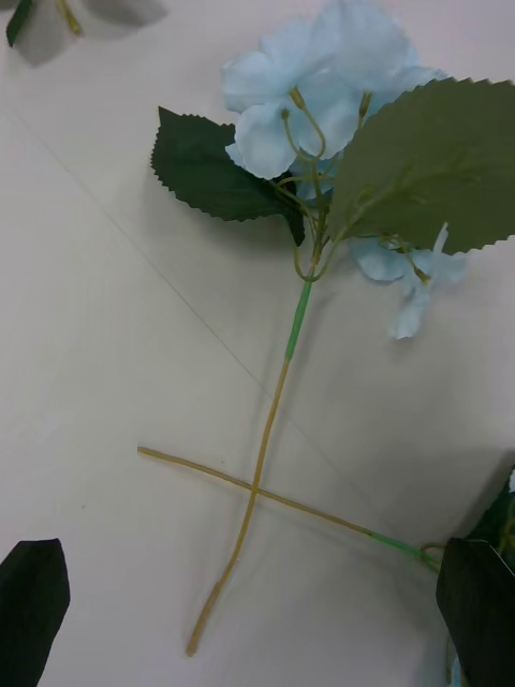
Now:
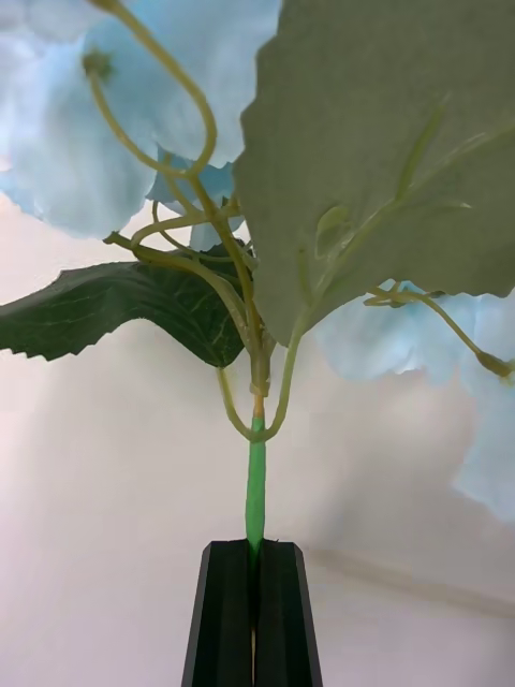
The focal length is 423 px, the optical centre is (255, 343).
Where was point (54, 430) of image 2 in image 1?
out of view
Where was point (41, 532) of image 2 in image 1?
out of view
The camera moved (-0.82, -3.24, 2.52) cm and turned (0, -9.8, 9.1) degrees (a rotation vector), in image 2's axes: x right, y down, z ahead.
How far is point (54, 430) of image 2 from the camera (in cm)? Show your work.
In image 1: out of view, so can't triangulate
Estimated depth ≈ 20.4 cm
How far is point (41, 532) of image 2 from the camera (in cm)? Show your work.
In image 1: out of view, so can't triangulate
Estimated depth ≈ 19.7 cm
